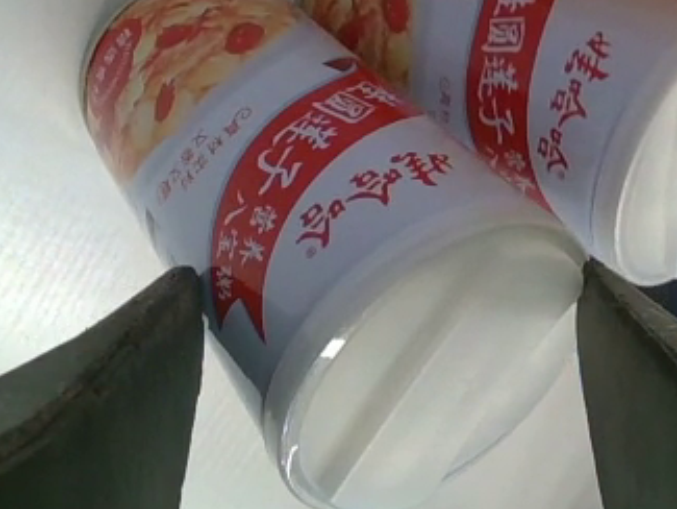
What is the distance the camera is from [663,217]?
6.74 inches

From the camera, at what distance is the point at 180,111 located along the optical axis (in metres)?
0.165

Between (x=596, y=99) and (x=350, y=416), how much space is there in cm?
8.2

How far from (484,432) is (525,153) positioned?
0.203 feet

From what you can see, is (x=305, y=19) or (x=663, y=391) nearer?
(x=663, y=391)

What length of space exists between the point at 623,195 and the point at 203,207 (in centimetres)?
8.4

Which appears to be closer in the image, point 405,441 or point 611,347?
point 611,347

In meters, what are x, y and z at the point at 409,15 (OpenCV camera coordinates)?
(0.018, -0.060, 0.199)

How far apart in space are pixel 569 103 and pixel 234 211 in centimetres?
7.4

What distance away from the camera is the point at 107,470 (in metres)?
0.099

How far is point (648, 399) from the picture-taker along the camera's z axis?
105mm

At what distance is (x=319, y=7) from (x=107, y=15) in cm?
5.8

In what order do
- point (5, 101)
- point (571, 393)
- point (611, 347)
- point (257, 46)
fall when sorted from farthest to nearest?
point (571, 393)
point (5, 101)
point (257, 46)
point (611, 347)

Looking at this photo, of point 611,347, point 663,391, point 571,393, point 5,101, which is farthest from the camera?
point 571,393

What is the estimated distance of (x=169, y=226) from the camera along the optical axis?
158 mm

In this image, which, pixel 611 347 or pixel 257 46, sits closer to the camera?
pixel 611 347

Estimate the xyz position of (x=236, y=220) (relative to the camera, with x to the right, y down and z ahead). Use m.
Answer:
(-0.018, -0.006, 0.143)

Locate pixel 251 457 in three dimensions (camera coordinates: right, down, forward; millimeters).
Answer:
(-33, 78, 325)

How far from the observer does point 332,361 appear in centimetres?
12.5

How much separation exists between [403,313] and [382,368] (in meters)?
0.010

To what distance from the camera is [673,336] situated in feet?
0.346

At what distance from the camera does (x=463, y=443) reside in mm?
153

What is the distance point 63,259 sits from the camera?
23.1cm
